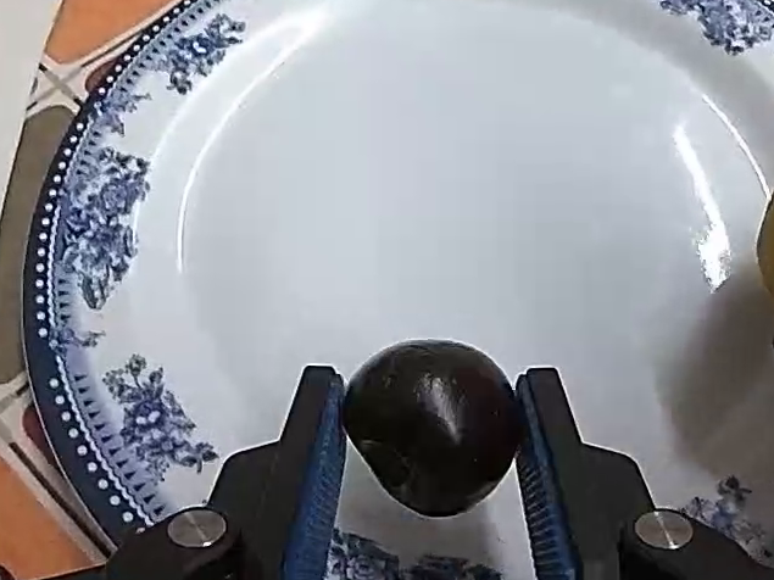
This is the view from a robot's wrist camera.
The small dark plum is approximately 1 inch in width.
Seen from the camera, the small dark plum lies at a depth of 4 inches.
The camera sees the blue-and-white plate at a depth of 7 inches.
